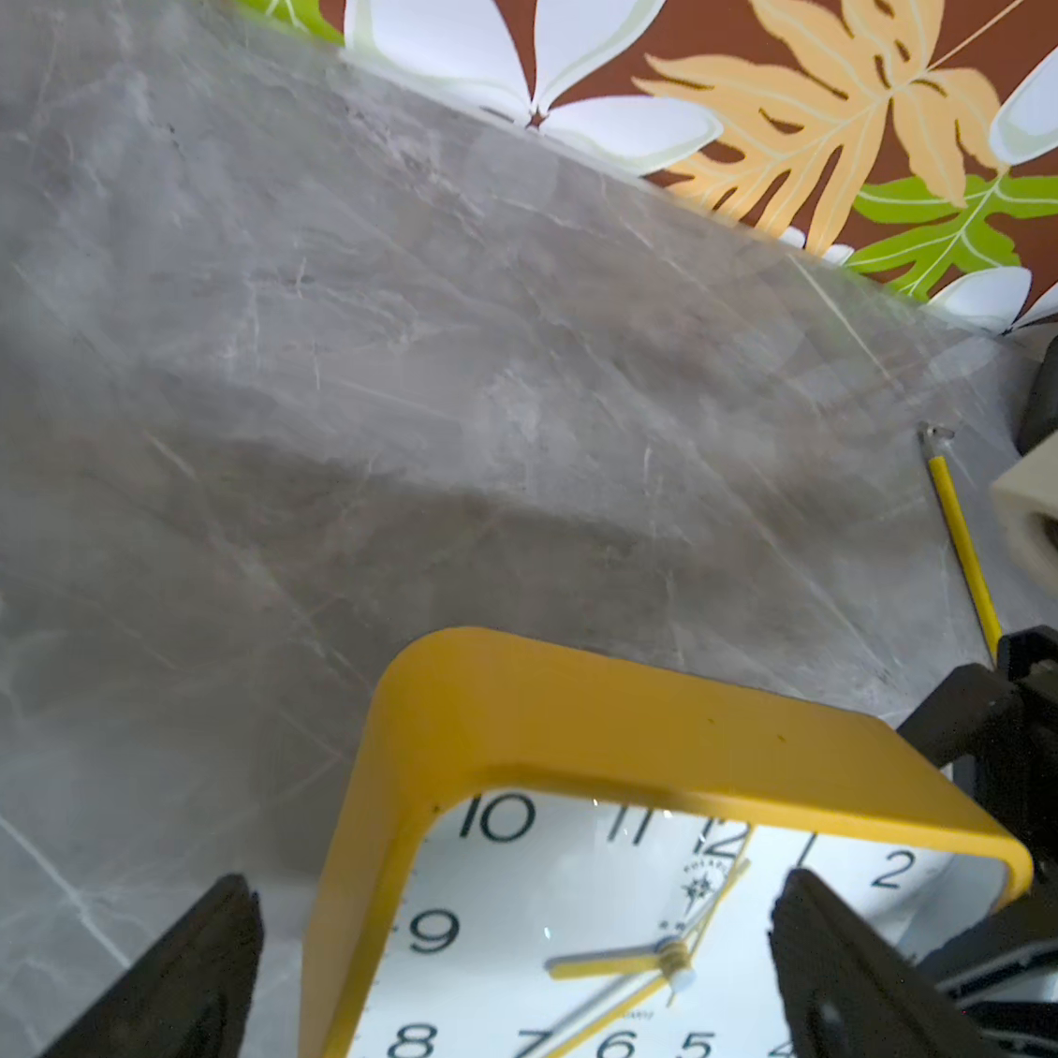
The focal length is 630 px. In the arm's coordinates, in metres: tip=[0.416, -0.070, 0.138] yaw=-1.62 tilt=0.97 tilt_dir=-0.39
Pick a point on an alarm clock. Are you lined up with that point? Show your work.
Alarm clock: at (584, 816)
Where the gripper would land if it went straight down: (471, 906)
Offset right in the image ≈ 0.014 m
Offset up in the image ≈ 0.013 m
Image right, in the arm's axes = (cos(yaw), sin(yaw)) = (cos(-1.62), sin(-1.62)) = (-0.049, -0.999)
Image up, in the arm's axes = (-sin(yaw), cos(yaw)) = (0.999, -0.049)
Move = offset right × image right + offset up × image up = 0.014 × (-0.049, -0.999) + 0.013 × (0.999, -0.049) = (0.012, -0.015) m
Target = tip + move = (0.416, -0.070) + (0.012, -0.015) = (0.428, -0.085) m
Distance to move = √(0.012² + (-0.015)²) = 0.019 m
Lined up (within 0.02 m)? 0.019 < 0.02, so yes
